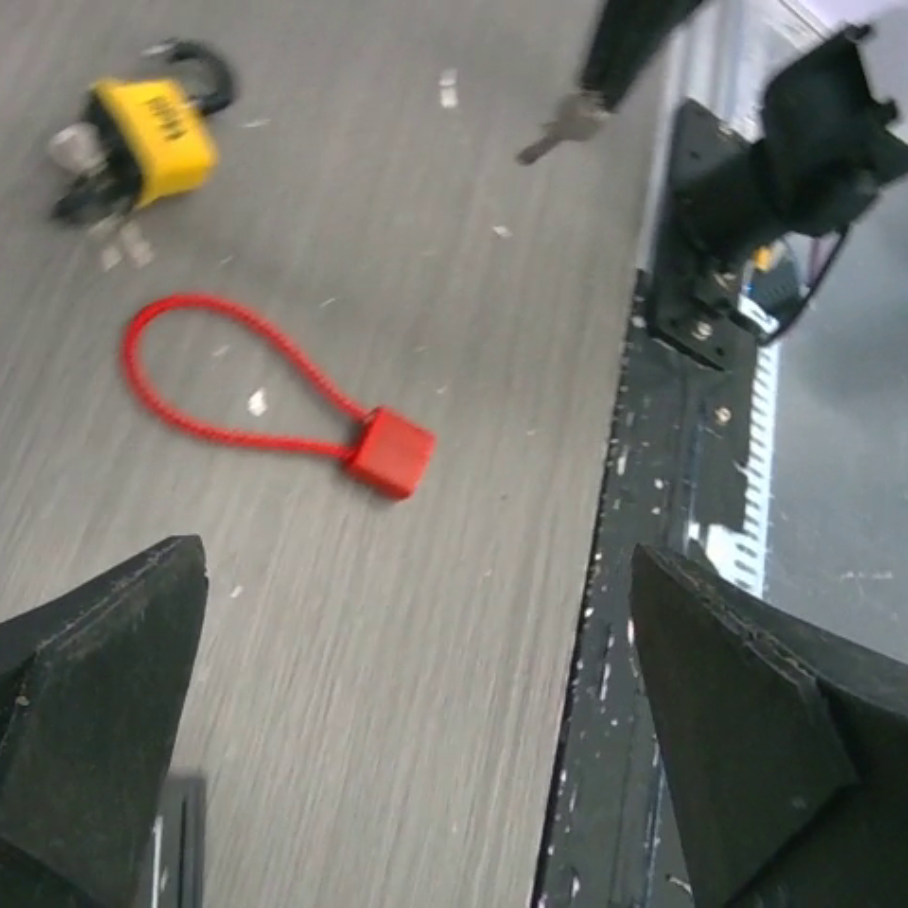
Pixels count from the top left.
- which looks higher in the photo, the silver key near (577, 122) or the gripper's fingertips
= The silver key near (577, 122).
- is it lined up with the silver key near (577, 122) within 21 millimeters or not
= No.
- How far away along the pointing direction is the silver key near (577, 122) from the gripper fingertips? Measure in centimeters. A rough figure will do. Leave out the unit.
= 16
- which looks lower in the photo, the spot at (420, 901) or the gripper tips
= The spot at (420, 901).
